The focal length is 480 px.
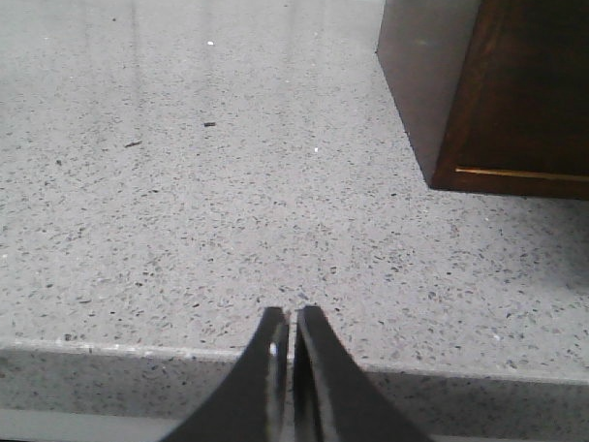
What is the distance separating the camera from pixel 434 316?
7.59 inches

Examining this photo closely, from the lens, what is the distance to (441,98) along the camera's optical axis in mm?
254

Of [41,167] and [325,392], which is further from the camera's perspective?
[41,167]

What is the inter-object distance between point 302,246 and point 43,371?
0.369 feet

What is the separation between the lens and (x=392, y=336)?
183mm

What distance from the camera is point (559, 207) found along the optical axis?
0.862 feet

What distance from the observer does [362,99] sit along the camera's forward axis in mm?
372

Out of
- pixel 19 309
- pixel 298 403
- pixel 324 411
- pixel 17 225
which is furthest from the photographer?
pixel 17 225

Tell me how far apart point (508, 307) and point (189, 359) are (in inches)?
5.07

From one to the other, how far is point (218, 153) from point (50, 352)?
0.493 ft

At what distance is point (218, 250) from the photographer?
8.44 inches

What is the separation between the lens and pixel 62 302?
0.184m

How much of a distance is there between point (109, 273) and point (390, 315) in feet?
0.378

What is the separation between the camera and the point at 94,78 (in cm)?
36.7

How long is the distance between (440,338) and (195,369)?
3.62 inches

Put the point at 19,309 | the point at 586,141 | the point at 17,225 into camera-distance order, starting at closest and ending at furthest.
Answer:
the point at 19,309
the point at 17,225
the point at 586,141

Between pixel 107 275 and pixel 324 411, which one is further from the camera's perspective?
pixel 107 275

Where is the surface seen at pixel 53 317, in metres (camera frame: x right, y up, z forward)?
(-0.088, -0.035, 0.178)

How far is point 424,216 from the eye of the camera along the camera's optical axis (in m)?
0.247

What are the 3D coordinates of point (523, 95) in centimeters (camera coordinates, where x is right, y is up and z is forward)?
(11.1, 6.1, 23.2)

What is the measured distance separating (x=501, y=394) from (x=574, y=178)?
0.449ft

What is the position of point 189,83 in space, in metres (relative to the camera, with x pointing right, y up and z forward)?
(-0.082, 0.108, 0.372)

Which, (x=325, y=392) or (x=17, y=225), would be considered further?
(x=17, y=225)
